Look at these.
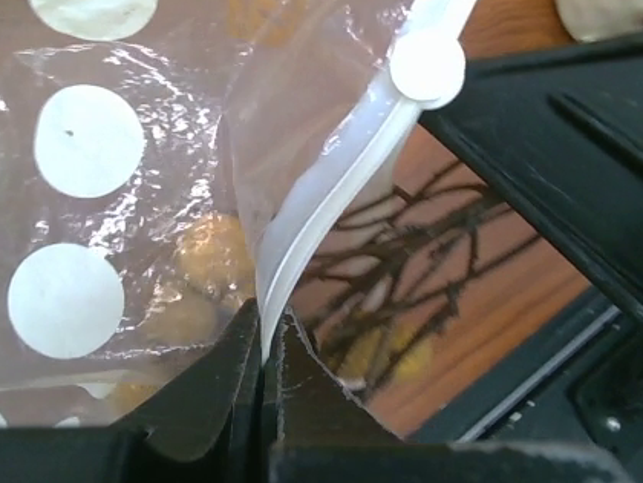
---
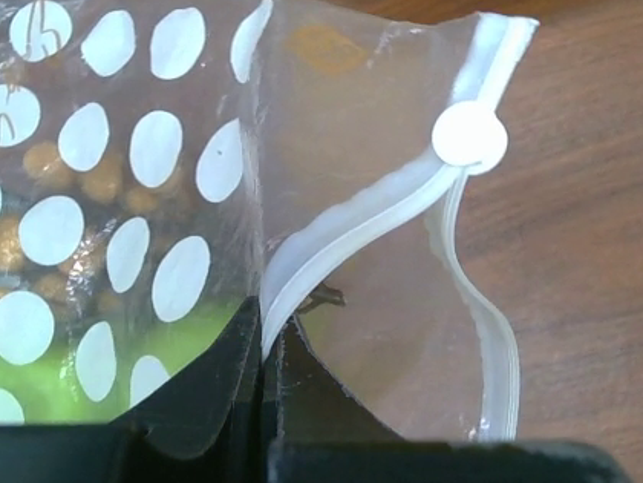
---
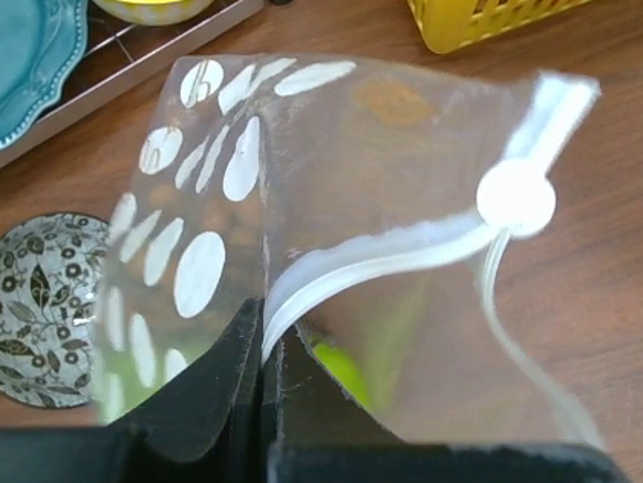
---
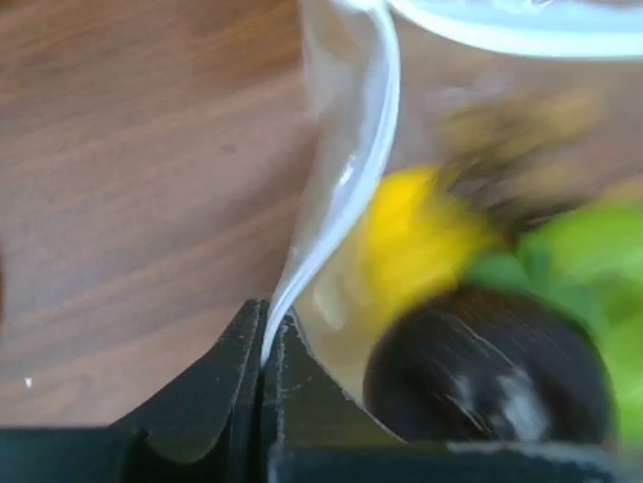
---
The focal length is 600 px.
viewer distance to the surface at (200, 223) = 36 cm.
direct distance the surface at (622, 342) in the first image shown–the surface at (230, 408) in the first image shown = 45 cm.
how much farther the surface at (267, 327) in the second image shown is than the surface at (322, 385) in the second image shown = 3 cm.
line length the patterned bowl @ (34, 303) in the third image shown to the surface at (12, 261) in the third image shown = 3 cm.
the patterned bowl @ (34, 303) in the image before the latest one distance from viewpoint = 38 cm.
